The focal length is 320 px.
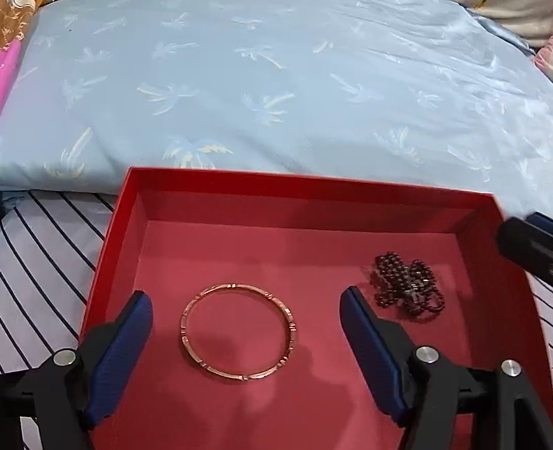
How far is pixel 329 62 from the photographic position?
0.287 meters

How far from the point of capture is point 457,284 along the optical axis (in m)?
0.200

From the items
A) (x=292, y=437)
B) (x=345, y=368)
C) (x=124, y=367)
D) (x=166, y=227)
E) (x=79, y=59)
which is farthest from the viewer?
(x=79, y=59)

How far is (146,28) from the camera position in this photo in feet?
0.955

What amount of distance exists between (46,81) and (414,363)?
1.070ft

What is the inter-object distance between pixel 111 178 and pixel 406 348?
0.180 metres

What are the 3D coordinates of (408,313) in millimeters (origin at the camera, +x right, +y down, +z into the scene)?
(84, 56, 183)

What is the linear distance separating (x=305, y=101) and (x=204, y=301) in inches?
6.61

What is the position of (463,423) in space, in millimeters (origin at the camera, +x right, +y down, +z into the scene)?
(119, 123, 143)

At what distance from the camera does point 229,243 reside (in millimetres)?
193

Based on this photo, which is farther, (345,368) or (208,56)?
(208,56)

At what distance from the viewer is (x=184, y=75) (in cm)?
23.7

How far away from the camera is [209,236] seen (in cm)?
19.3

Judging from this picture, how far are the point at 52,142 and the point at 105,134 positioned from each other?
42mm

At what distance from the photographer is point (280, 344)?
164 mm

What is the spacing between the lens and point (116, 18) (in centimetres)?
31.0

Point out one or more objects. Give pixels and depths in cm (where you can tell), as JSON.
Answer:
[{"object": "rose-gold bangle", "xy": [238, 331]}, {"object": "red open box", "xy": [297, 194], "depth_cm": 17.9}, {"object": "pale blue pillow", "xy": [270, 68], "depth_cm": 26.1}]

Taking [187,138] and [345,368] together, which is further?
[187,138]
